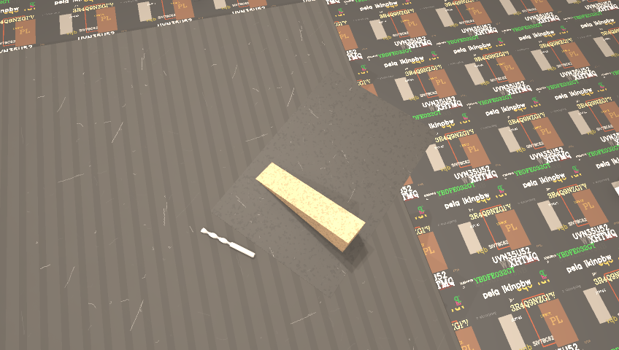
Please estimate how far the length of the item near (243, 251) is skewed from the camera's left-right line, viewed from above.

25 degrees

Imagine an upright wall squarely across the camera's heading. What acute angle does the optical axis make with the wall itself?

23 degrees

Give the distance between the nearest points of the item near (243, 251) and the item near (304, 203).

3.6 inches

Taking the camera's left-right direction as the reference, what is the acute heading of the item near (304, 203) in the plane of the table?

41 degrees

